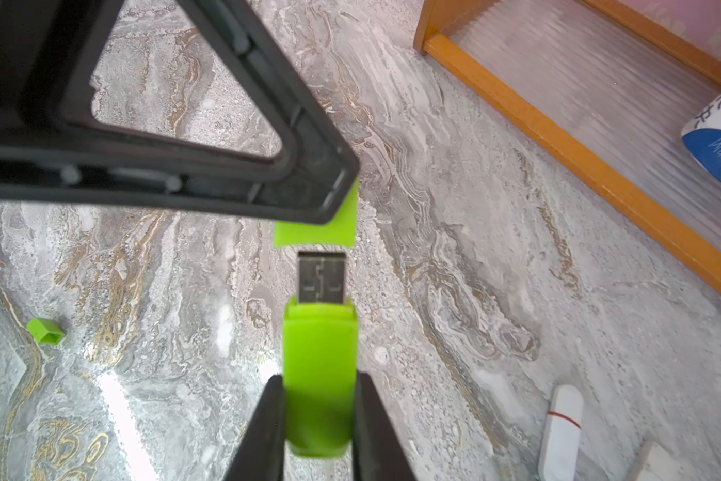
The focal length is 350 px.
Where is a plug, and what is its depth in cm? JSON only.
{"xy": [321, 276], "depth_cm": 8.6}
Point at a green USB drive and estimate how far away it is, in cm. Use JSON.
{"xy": [319, 343], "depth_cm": 8.6}
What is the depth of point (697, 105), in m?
0.319
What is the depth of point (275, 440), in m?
0.072
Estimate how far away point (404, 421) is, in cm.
22.9
